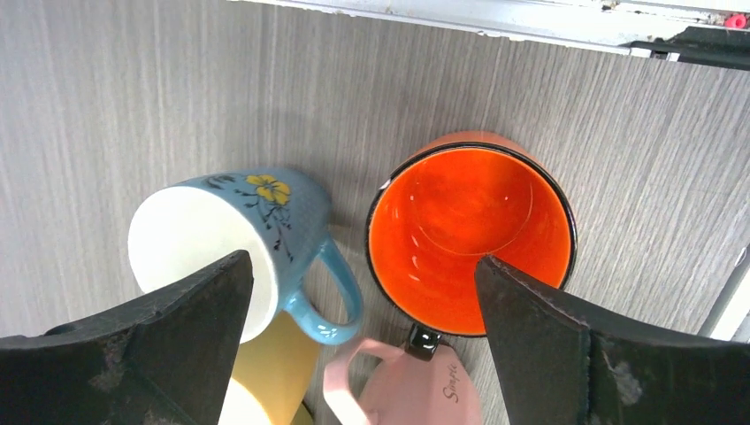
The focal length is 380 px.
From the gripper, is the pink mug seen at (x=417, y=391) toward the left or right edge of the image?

right

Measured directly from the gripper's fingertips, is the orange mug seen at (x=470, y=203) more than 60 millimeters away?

yes

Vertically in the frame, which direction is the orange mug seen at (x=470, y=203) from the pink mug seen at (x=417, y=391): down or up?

up

